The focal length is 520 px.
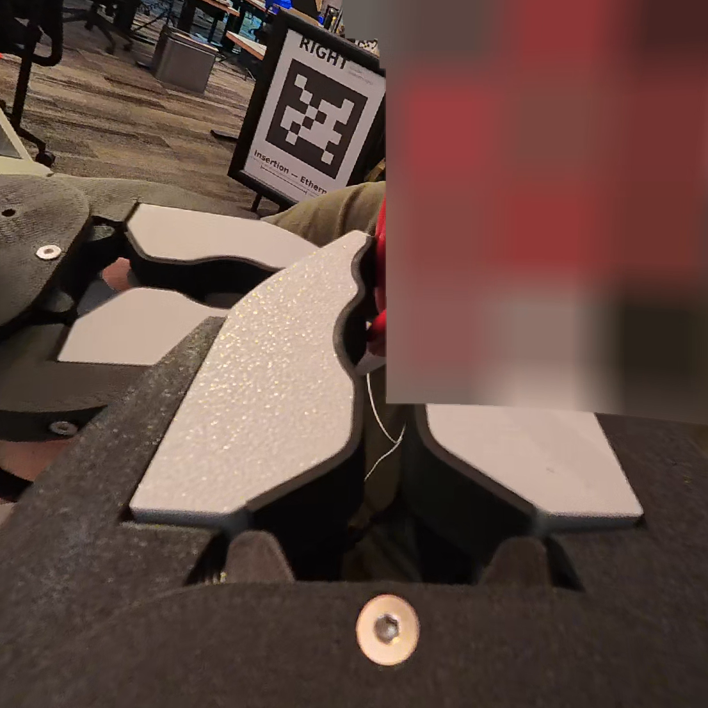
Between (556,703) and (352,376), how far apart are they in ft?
0.16

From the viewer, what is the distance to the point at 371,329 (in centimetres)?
12.1

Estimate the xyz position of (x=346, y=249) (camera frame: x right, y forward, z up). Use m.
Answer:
(-0.001, 0.114, 0.025)

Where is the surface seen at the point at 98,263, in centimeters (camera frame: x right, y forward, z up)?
(-8.1, 16.8, 3.1)

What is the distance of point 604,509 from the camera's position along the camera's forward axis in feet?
0.22

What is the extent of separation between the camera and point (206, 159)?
302.5 cm

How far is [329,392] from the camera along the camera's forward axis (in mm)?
82

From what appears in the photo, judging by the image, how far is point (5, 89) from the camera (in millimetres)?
2493

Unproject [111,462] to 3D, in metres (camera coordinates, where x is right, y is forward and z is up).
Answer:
(-0.032, 0.075, -0.013)

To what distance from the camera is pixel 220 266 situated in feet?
0.54

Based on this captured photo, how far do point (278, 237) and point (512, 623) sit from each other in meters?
0.14

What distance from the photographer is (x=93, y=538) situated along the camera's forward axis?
2.65 inches

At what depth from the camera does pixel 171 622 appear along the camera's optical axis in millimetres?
56

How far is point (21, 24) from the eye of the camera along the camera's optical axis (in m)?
1.72
